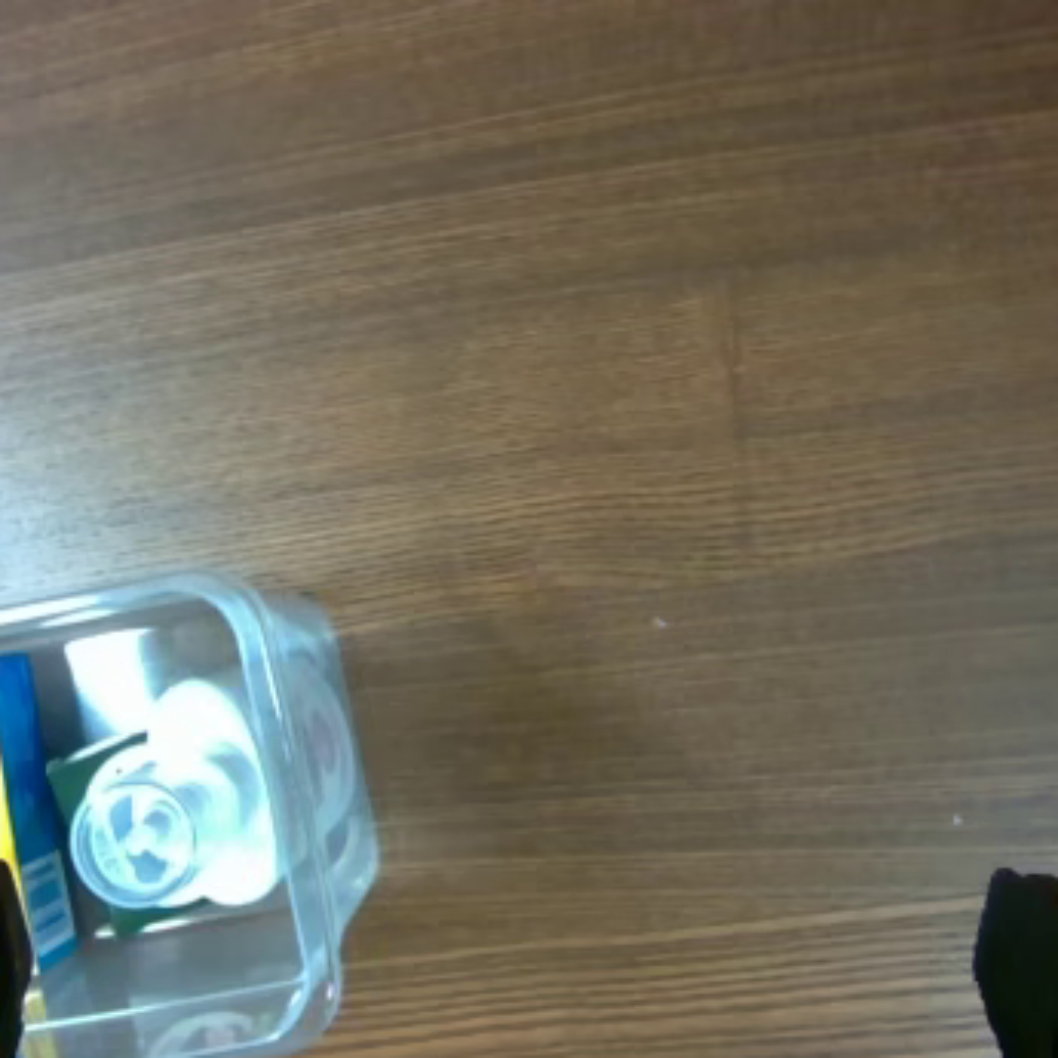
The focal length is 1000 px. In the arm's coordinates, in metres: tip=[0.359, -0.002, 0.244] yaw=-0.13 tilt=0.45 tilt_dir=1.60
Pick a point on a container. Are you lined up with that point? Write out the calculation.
Container: at (191, 992)
Going straight down, the gripper lands at: (587, 662)
Offset right in the picture: about -0.138 m
Offset up in the picture: about -0.117 m
Picture right, in the arm's axes = (cos(yaw), sin(yaw)) = (cos(-0.13), sin(-0.13)) = (0.992, -0.130)
Picture up, in the arm's axes = (-sin(yaw), cos(yaw)) = (0.130, 0.992)
Move = offset right * picture right + offset up * picture up = -0.138 * (0.992, -0.130) + (-0.117) * (0.130, 0.992) = (-0.152, -0.098) m
Goal = tip + move = (0.359, -0.002) + (-0.152, -0.098) = (0.207, -0.100) m
Length of the move = sqrt((-0.152)^2 + (-0.098)^2) = 0.181 m
Lined up (within 0.02 m)? 0.181 >= 0.02, so no
